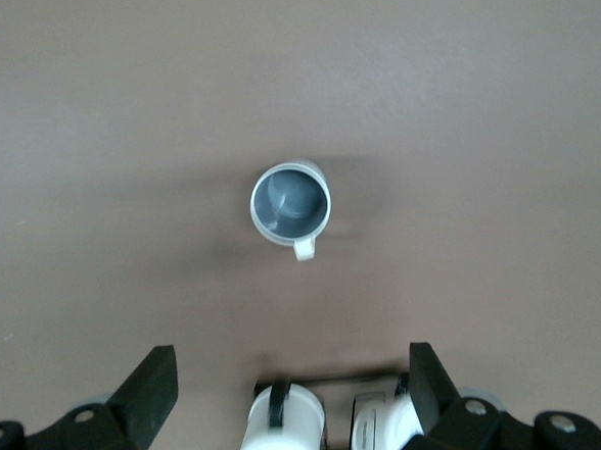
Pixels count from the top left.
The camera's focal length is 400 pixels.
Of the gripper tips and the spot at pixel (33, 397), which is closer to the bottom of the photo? the spot at pixel (33, 397)
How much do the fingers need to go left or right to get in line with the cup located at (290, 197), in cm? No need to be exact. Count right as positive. -2
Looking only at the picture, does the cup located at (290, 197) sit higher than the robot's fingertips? yes
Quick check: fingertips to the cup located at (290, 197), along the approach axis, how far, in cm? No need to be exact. 34
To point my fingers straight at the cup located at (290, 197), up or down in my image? up
